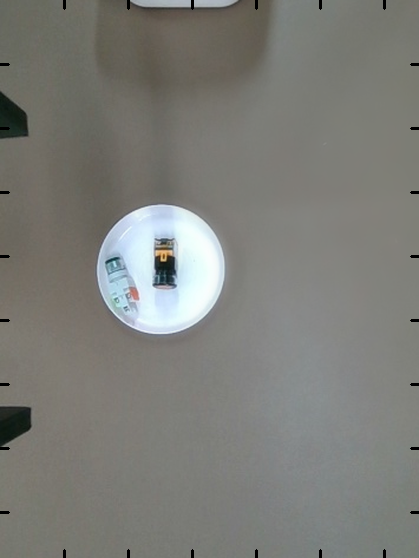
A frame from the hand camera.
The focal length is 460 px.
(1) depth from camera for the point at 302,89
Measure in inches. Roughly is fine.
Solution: I'd say 26 inches.
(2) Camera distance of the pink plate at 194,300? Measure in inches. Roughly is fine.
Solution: I'd say 26 inches.
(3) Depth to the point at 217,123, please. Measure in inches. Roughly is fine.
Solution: It's roughly 27 inches from the lens.
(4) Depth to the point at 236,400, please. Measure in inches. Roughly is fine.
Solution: The depth is 25 inches.
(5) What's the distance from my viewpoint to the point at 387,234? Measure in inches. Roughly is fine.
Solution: Somewhere near 25 inches.
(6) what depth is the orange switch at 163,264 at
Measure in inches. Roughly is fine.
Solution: That's 25 inches.
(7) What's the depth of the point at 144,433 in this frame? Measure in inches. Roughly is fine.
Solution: About 26 inches.
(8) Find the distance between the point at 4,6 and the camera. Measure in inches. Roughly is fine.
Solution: Approximately 28 inches.
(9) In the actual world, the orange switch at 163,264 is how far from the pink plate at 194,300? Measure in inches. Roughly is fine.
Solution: They're about 3 inches apart.
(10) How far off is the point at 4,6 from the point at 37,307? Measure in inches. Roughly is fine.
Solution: It's about 19 inches.
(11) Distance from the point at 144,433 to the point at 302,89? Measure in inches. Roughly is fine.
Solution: About 21 inches, straight-line.
